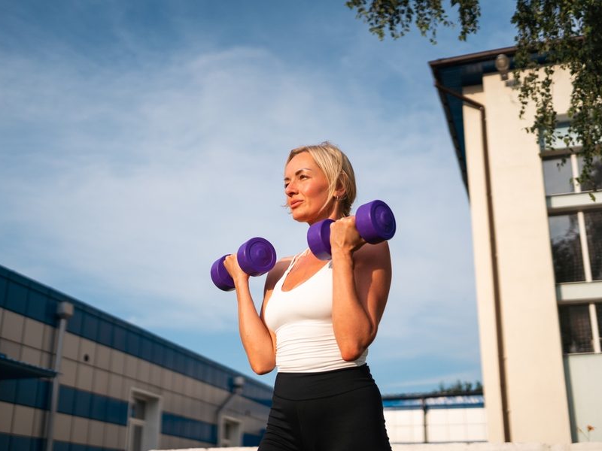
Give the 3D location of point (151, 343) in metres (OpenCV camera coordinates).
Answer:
(-5.60, 4.44, 25.57)

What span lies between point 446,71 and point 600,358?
7678 millimetres

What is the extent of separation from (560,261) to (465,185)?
26.0 feet

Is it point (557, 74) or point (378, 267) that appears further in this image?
point (557, 74)

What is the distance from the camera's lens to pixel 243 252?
257cm

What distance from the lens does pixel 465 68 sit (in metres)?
17.0

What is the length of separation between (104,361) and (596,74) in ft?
59.8

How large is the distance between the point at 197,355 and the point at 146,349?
4.47 meters

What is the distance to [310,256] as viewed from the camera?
8.73ft

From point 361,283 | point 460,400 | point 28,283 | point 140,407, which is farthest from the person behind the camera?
point 460,400

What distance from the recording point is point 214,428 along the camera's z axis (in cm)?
3032

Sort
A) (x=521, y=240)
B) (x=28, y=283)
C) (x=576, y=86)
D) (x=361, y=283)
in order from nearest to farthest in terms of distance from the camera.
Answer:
(x=361, y=283) < (x=576, y=86) < (x=521, y=240) < (x=28, y=283)

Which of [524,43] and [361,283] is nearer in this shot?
[361,283]

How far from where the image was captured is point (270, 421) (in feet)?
7.65

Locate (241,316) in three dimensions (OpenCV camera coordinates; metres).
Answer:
(-0.22, 0.34, 2.57)

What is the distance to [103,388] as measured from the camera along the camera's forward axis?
72.9 ft

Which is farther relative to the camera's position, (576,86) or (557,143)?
(557,143)

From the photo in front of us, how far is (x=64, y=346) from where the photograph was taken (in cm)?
2030

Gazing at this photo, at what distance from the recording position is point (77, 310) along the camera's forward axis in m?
21.1

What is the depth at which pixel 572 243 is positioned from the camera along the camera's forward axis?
51.0 ft

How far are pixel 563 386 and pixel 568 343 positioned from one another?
1.01 m

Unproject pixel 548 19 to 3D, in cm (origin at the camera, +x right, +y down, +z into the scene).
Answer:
(346, -288, 956)

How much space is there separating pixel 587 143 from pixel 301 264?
26.7 ft
